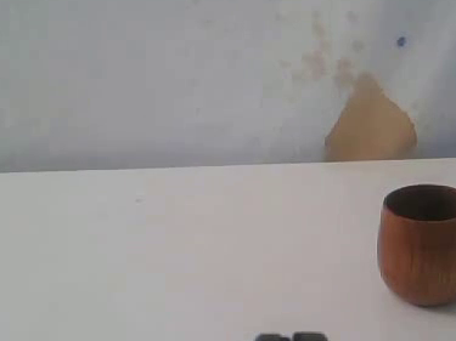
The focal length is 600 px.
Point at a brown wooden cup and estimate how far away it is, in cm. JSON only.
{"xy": [426, 243], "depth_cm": 41.4}
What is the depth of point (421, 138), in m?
0.702
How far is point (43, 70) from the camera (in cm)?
68.0
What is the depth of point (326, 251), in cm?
52.8
